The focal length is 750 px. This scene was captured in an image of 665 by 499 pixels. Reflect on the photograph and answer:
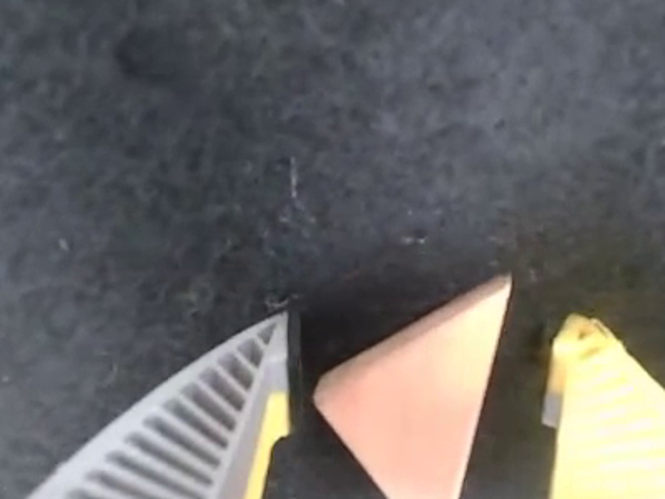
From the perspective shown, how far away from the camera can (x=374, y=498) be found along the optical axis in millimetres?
152

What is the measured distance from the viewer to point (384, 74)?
106 mm

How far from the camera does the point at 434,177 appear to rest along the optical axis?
0.113 meters

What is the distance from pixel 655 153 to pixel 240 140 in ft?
0.204

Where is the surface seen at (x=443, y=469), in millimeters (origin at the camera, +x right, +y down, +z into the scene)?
(20, 39, 133)

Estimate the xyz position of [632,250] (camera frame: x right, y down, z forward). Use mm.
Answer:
(48, 0, 119)

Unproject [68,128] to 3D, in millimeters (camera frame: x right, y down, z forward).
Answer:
(-40, -18, 116)

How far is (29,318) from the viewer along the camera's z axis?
0.136 metres

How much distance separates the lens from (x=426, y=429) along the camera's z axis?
12.8 cm

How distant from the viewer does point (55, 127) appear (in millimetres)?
116

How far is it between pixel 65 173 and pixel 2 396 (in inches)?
2.05

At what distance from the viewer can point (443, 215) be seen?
0.384 ft

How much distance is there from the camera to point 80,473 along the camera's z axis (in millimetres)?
93

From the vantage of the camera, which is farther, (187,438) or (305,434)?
(305,434)

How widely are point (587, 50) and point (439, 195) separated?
30 mm

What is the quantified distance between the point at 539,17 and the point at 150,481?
0.256 feet

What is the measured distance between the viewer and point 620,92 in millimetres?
105

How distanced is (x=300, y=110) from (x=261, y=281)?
32 mm

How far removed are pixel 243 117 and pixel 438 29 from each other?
32 millimetres
